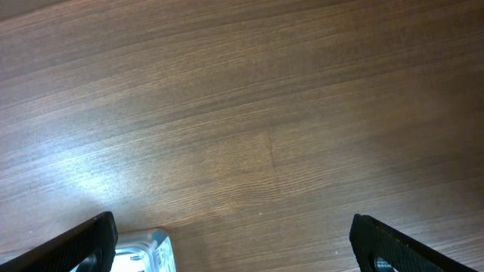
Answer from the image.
What left-right and up-down translation of the end effector aligns it with the container @ (147,253), leaving depth alone? Roughly is fine.
Answer:
Correction is 0.11 metres to the left and 0.17 metres down.
Going 0.075 metres along the direction the fingers point: short of the container @ (147,253) still? Answer yes or no.
Answer:
Yes.
